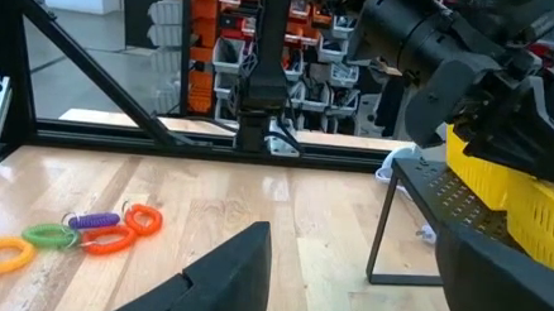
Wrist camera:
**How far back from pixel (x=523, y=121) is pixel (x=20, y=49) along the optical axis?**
390 millimeters

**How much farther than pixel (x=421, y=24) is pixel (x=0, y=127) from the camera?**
342 millimeters

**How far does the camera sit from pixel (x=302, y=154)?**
726 millimeters

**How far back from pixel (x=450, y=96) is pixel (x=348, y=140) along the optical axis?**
629 millimeters

